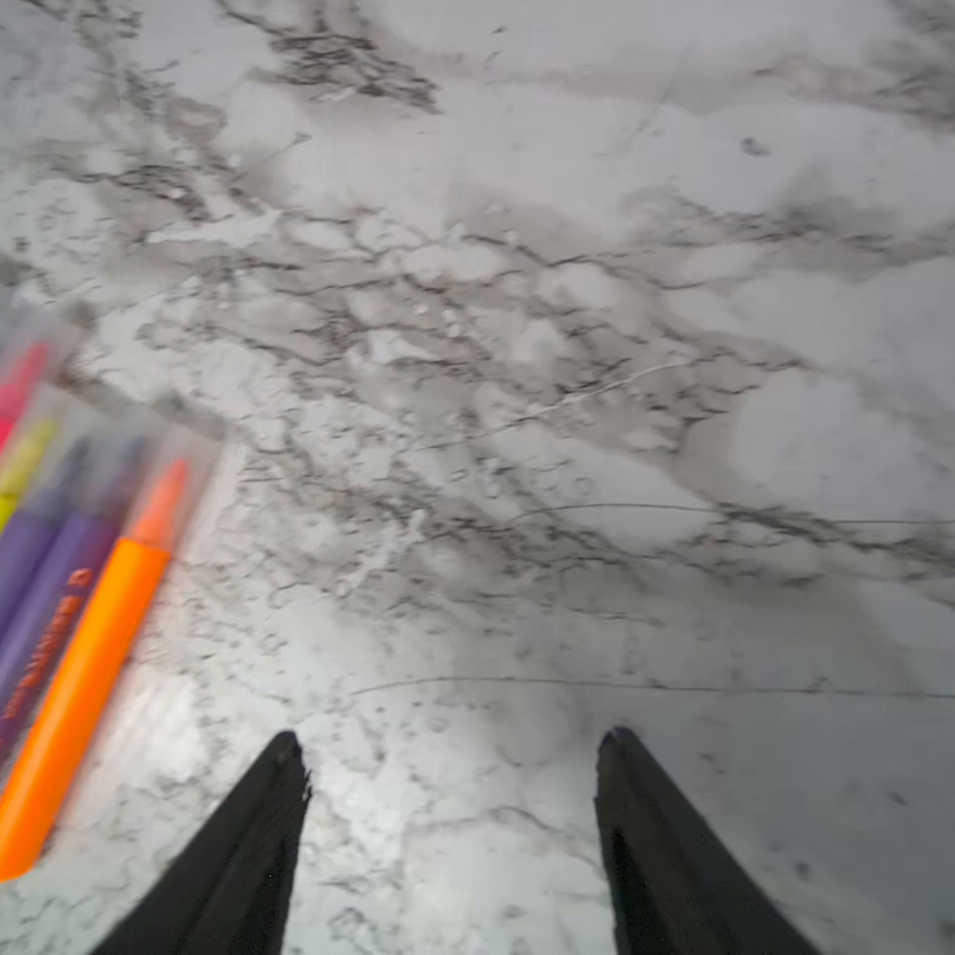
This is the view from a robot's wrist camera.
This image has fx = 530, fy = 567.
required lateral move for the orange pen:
left
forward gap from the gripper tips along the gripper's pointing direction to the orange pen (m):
0.051
